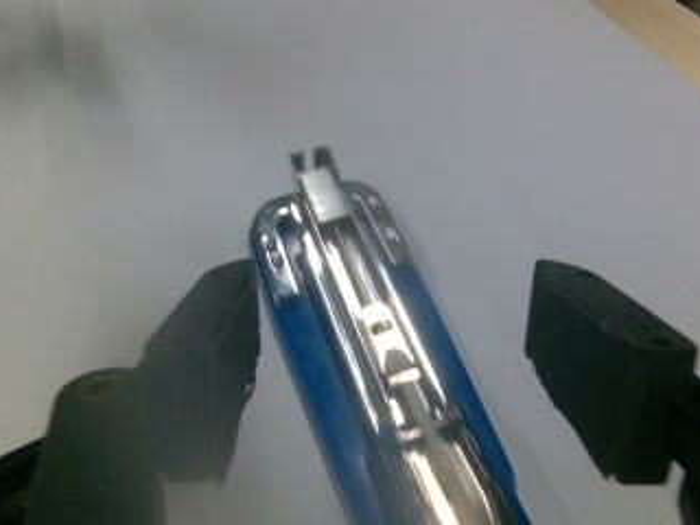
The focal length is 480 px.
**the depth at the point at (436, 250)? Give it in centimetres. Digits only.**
19.5

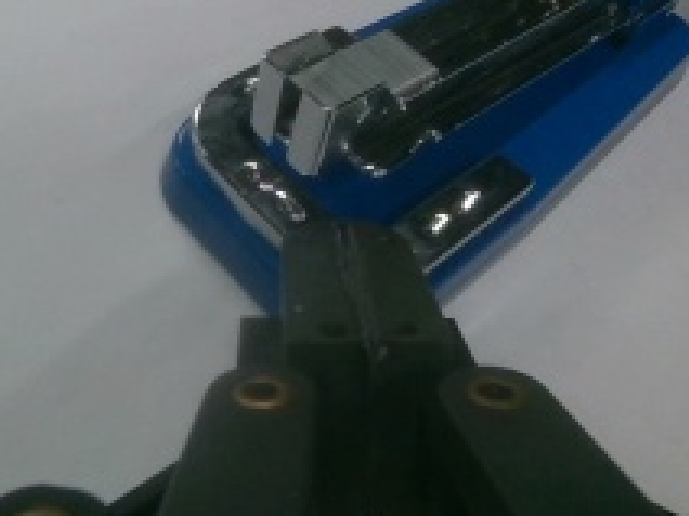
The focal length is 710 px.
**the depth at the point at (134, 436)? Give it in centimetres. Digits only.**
10.8

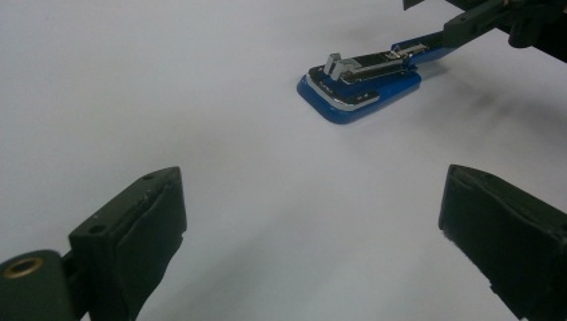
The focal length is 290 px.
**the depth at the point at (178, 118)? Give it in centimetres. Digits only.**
19.8

